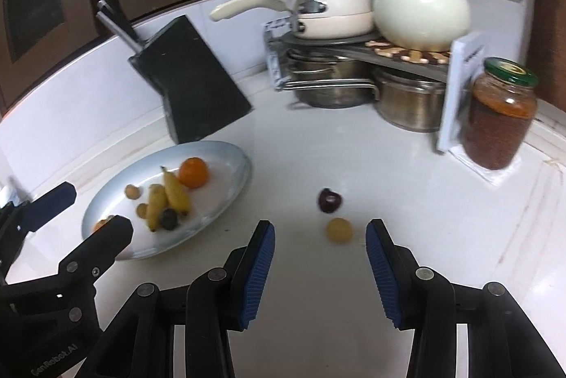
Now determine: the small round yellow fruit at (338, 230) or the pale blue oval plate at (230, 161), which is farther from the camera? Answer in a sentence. Out of the small round yellow fruit at (338, 230) and the pale blue oval plate at (230, 161), the one further from the camera is the pale blue oval plate.
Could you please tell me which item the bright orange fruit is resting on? The plate
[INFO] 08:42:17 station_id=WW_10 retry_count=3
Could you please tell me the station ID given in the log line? WW_10
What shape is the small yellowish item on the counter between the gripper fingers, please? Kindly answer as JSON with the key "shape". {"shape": "round"}
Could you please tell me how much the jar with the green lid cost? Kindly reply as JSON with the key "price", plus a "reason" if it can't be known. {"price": null, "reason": "The photo does not show what the jar cost."}
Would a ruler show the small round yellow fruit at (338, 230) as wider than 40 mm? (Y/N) N
